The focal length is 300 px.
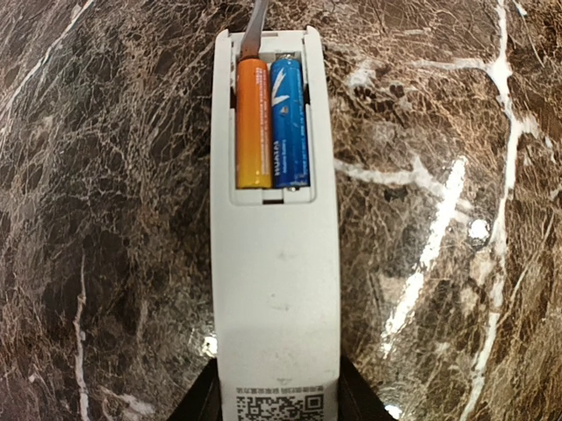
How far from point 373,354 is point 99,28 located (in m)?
0.197

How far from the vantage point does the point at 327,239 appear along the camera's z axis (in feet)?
0.263

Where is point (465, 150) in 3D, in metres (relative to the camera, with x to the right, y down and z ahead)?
(0.073, -0.023, 0.096)

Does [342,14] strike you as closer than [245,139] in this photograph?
No

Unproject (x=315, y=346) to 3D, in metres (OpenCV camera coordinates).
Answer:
(0.012, 0.037, 0.077)

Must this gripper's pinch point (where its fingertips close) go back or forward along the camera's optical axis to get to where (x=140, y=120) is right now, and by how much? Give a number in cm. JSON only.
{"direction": "forward", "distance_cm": 1.9}

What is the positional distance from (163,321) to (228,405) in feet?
0.142

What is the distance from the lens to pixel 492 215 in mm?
93

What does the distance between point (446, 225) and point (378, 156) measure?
0.035m

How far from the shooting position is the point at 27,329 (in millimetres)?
111

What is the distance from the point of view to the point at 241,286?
7.9cm

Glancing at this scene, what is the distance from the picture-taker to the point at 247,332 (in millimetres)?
78

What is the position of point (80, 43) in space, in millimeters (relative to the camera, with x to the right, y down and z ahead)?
(-104, -91, 122)

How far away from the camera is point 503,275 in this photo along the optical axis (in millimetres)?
91

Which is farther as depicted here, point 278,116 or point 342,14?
point 342,14

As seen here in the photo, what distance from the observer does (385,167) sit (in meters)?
0.100

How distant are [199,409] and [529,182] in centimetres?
14.0

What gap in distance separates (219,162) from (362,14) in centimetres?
9.1

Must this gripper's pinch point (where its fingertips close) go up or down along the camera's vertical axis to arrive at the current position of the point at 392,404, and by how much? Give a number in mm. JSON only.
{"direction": "down", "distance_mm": 19}

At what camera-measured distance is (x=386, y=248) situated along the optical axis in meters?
0.097

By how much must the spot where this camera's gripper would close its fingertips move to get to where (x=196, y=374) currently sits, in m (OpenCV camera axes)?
(-0.032, 0.008, 0.008)

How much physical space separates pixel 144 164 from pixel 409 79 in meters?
0.109

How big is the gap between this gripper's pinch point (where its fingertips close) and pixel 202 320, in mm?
33

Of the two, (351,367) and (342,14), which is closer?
(351,367)

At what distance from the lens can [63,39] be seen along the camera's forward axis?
12.4cm
